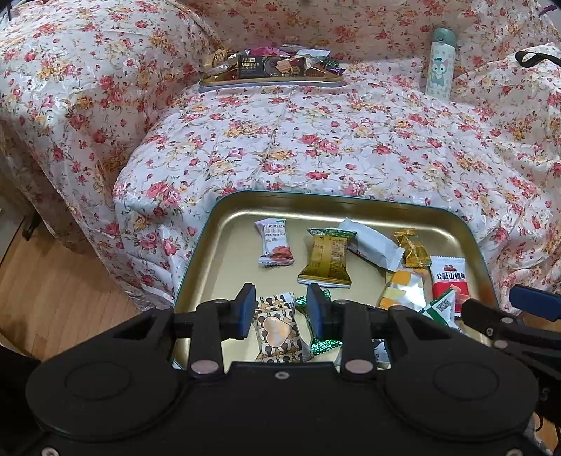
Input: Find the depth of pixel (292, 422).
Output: roughly 4.3 centimeters
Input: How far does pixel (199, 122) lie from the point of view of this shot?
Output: roughly 40.8 centimeters
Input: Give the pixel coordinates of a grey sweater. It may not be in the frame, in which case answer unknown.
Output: unknown
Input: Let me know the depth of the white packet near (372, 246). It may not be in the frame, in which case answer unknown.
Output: roughly 26.6 centimeters
